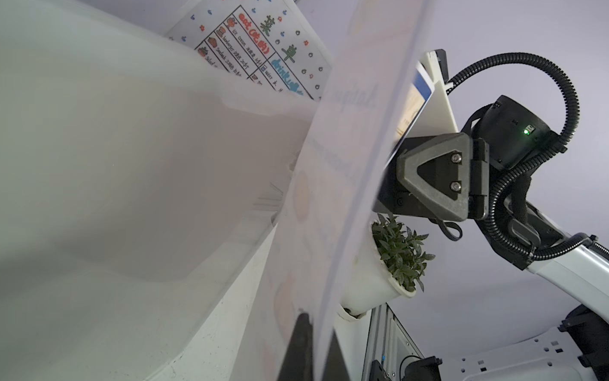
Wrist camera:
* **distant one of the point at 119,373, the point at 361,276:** the point at 361,276
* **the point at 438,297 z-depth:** 78.4 cm
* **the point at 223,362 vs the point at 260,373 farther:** the point at 223,362
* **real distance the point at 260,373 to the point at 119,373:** 24.9 cm
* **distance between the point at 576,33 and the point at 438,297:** 64.5 cm
